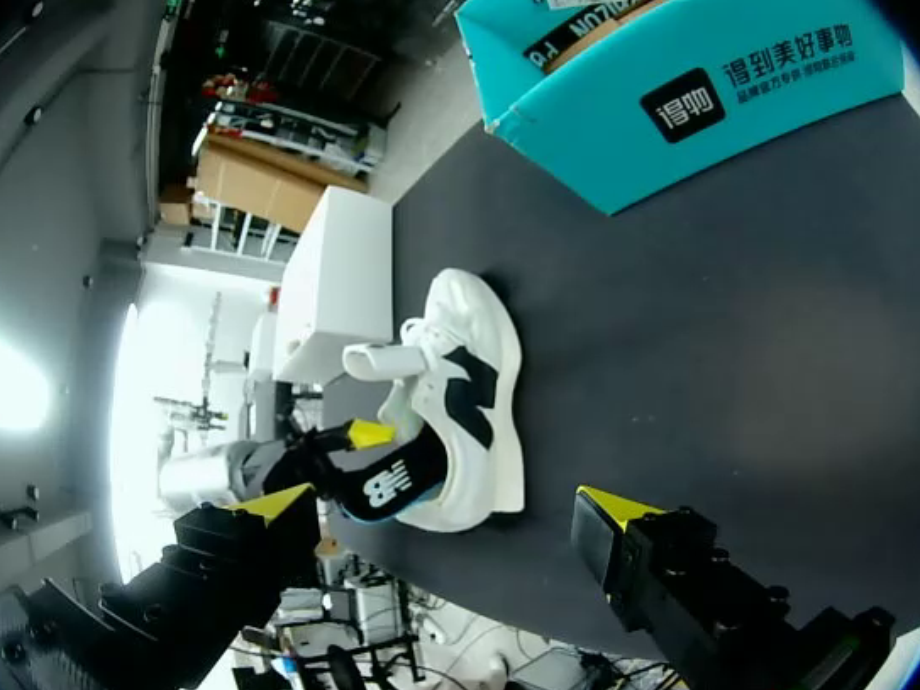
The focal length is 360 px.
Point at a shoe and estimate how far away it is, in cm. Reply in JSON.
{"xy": [458, 390], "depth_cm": 33.4}
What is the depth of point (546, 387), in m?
0.342
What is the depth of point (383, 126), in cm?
311.9
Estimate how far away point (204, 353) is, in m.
3.959
